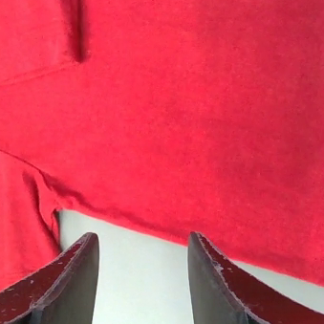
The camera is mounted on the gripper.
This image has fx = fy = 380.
the sleeve @ (9,50) left-right offset from the jaws: left: 3.8 in
gripper approach offset of the sleeve @ (9,50): 6.3 in
